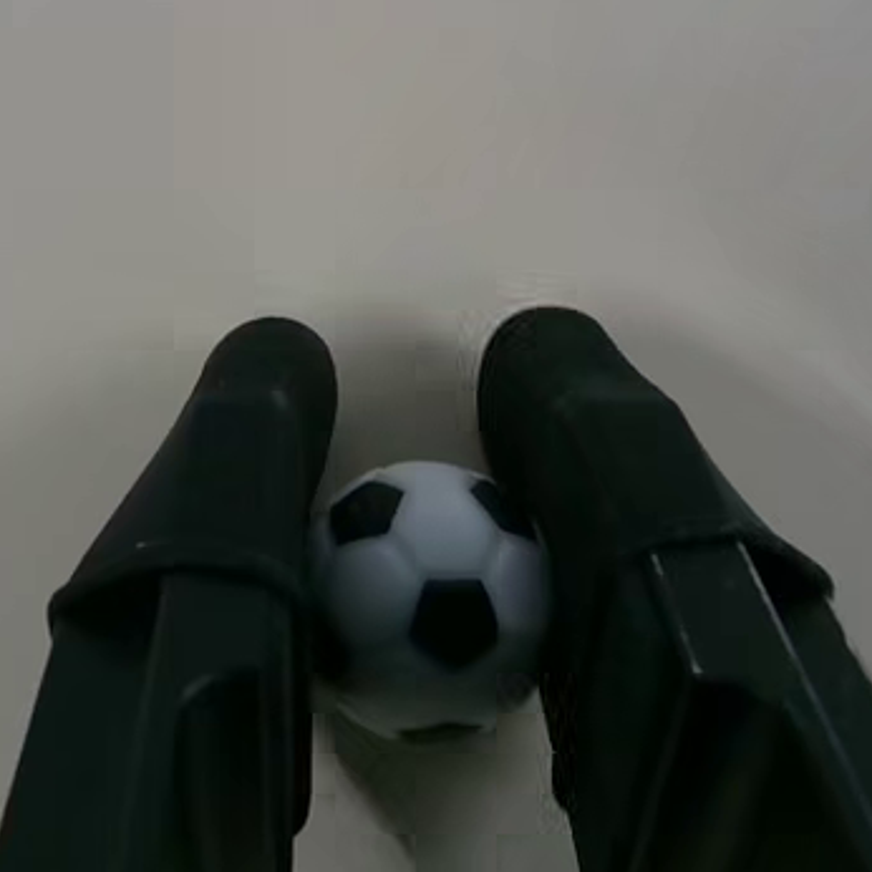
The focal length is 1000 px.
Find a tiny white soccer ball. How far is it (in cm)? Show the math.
Position in the image: (434, 593)
Edge pixels: (430, 464), (430, 739)
Span in pixels = 739 − 464 = 275 px
Actual span ≈ 2.1 cm
Depth = focal length × actual span ÷ span in pixels = 1000 × 2.1 ÷ 275 = 7.6 cm
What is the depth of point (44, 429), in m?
0.098
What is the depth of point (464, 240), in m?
0.110
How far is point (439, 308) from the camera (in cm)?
10.7
